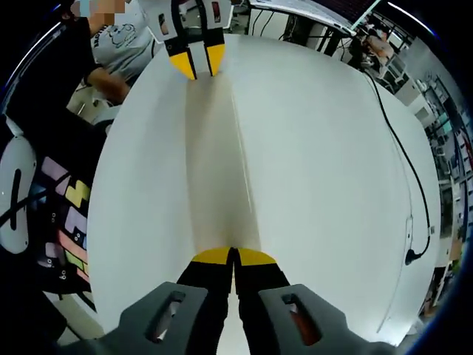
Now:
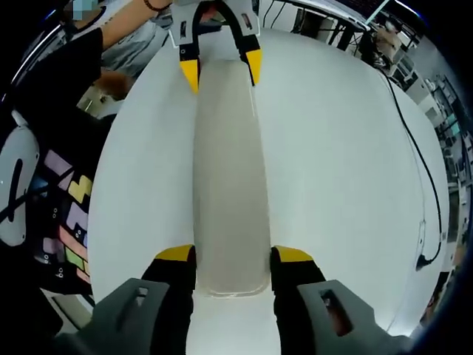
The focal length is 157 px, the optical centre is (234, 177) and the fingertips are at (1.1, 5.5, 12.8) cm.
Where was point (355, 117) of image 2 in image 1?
[338, 120]
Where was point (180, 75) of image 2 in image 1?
[174, 80]
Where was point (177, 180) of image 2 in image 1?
[171, 182]
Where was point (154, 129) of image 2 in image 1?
[151, 134]
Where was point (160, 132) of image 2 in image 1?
[155, 136]
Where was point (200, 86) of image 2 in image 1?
[192, 92]
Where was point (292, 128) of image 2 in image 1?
[274, 130]
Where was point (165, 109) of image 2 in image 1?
[161, 113]
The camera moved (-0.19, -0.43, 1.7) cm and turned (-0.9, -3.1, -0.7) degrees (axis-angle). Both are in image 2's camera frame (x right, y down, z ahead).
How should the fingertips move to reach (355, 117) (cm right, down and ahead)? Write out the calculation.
In image 1: (338, 120)
Lens distortion: too large to triangulate
Estimated depth ≈ 17.2 cm
Right of the camera ≈ 18.4 cm
Down from the camera ≈ -9.0 cm
From the fingertips = (right, down, depth) − fingertips = (18.4, -9.0, 17.2) − (1.1, 5.5, 12.8) = (17.3, -14.5, 4.4) cm
Between the fingers? no
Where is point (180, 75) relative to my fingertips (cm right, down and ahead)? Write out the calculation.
In image 1: (174, 80)
Lens distortion: too large to triangulate
Estimated depth ≈ 19.1 cm
Right of the camera ≈ -8.2 cm
Down from the camera ≈ -15.6 cm
From the fingertips = (right, down, depth) − fingertips = (-8.2, -15.6, 19.1) − (1.1, 5.5, 12.8) = (-9.3, -21.1, 6.3) cm
Between the fingers? no
